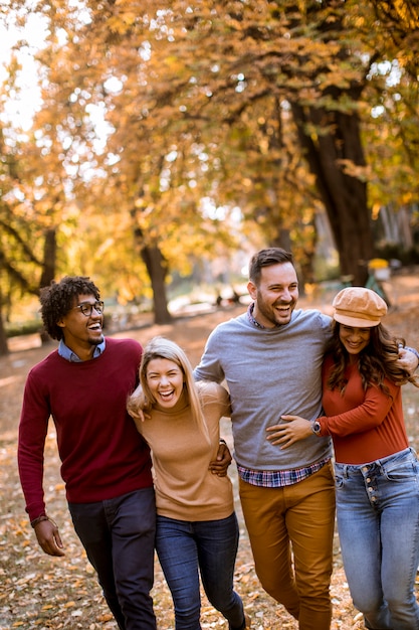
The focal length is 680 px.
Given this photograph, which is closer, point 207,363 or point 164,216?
point 207,363

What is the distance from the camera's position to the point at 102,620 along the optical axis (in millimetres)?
5004

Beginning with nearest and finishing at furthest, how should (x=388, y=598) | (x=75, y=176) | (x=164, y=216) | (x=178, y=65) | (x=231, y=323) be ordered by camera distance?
(x=388, y=598) < (x=231, y=323) < (x=178, y=65) < (x=75, y=176) < (x=164, y=216)

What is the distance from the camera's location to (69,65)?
880cm

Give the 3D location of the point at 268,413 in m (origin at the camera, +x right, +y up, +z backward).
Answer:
(0.32, -0.53, -3.67)

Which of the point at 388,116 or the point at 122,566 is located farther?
the point at 388,116

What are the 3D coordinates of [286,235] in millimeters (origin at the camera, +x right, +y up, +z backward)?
(2711, 2764, -23703)

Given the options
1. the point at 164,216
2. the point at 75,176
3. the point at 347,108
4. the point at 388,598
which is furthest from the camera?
the point at 164,216

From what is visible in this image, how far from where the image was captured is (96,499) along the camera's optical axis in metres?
3.64

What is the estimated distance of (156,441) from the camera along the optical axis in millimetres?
3639

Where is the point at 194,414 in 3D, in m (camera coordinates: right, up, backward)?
(-0.08, -0.53, -3.61)

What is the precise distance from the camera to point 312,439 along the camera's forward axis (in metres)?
3.71

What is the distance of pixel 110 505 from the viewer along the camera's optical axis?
362 cm

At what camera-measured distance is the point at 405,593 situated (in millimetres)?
3246

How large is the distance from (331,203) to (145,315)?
25074mm

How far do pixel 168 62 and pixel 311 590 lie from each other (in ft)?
24.9

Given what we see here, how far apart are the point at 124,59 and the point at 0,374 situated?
14313 mm

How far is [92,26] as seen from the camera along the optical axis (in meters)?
6.80

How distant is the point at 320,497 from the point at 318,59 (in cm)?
568

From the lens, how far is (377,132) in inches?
652

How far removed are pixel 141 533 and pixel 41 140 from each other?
1063 cm

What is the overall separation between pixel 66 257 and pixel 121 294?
7.20m

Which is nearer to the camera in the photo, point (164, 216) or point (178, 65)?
point (178, 65)
